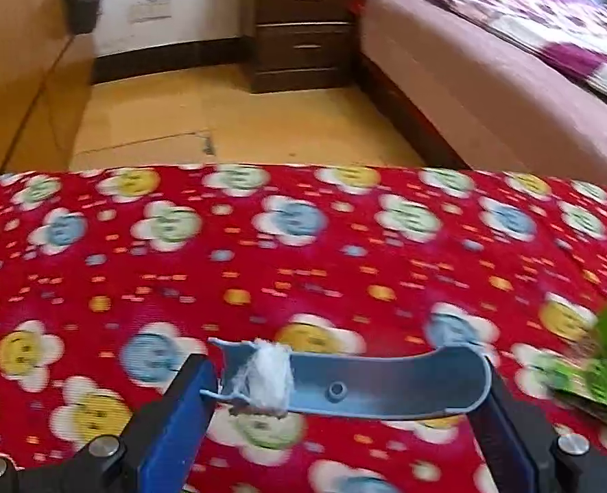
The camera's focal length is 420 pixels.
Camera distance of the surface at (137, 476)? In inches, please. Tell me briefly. Estimated at 2.5 inches.
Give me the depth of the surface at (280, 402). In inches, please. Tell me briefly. Approximately 4.0 inches.
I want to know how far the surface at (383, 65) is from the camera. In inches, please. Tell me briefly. Roughly 52.8 inches from the viewpoint.
